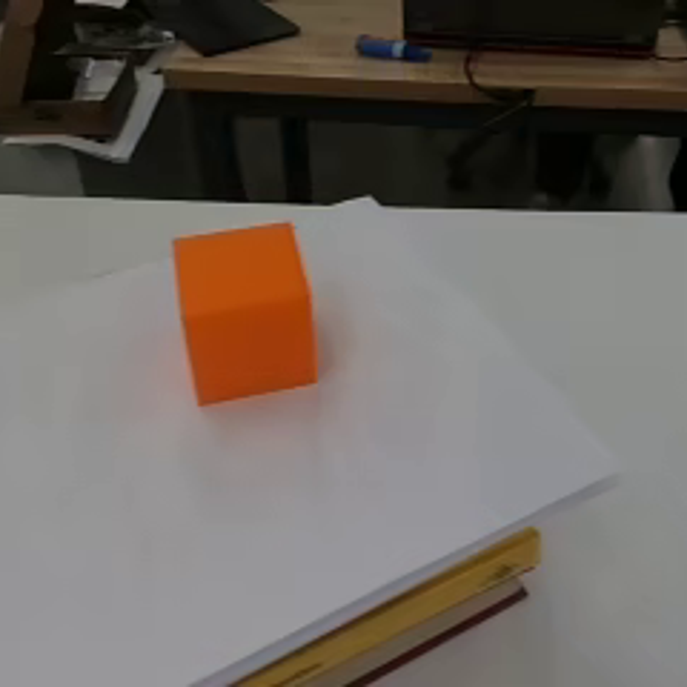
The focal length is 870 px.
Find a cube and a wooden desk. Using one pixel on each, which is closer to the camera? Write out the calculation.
Cube: pixel (244, 310), depth ≈ 33.4 cm
Wooden desk: pixel (502, 78), depth ≈ 121.5 cm
Compare the depths: 33.4 < 121.5
Closer to the camera: cube
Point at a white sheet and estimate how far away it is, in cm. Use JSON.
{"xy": [287, 485], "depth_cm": 32.7}
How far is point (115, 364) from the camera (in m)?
0.376
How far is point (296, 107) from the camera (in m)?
1.275
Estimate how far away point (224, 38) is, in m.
1.316
